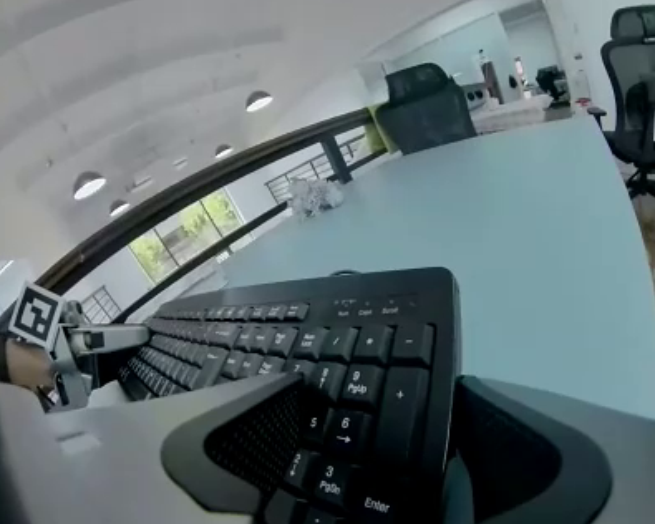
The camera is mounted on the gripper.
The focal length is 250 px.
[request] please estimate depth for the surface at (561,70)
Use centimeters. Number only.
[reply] 305.8
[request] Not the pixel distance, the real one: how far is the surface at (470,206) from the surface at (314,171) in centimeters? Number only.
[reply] 576.2
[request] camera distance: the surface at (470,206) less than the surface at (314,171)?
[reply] yes
